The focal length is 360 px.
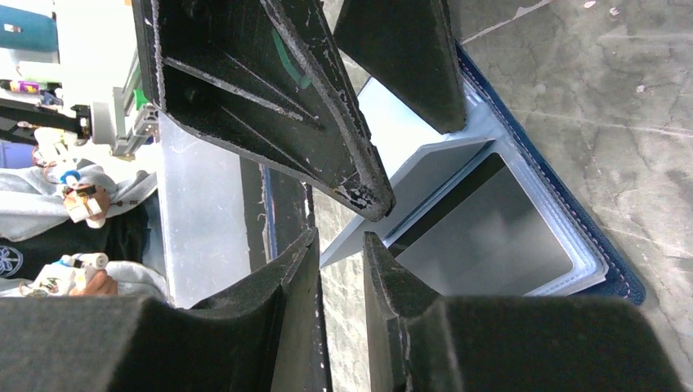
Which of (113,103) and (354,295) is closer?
(354,295)

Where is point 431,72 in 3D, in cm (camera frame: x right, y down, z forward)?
(3.3, -5.2, 15.0)

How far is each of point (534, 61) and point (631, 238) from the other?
0.246 ft

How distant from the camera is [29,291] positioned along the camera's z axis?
2.472 feet

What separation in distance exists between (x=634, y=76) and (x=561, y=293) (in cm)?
8.0

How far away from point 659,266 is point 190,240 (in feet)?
1.831

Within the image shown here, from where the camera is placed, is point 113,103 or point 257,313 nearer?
point 257,313

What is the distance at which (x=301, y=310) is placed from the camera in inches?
3.98

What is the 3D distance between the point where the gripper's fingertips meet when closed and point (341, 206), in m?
0.099

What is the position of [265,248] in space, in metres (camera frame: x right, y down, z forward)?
(-0.082, 0.051, 0.331)

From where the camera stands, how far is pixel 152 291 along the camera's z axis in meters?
0.944

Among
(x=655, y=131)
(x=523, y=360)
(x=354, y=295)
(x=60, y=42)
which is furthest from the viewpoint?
(x=60, y=42)

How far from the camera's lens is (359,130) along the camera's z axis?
0.327ft

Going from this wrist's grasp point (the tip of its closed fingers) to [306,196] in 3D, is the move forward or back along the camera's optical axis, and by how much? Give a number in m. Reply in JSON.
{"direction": "forward", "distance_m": 0.132}

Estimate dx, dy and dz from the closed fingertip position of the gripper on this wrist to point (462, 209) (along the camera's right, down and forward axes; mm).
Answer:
(57, -12, 17)

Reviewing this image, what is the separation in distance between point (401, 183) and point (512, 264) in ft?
0.189

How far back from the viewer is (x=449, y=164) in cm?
15.6

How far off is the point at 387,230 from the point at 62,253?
1.052 metres

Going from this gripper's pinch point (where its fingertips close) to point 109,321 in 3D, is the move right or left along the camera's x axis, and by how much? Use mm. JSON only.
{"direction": "left", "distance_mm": 16}

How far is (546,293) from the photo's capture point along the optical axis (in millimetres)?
140

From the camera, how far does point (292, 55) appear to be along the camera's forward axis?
3.61 inches

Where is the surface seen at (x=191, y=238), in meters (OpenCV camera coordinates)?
(-0.246, 0.068, 0.540)

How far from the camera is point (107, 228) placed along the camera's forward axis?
951 mm

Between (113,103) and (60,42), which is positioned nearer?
(113,103)

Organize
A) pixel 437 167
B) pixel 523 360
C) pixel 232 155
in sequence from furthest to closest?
pixel 232 155 > pixel 437 167 > pixel 523 360

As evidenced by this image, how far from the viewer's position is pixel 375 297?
0.079 meters

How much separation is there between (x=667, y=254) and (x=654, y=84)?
0.055m
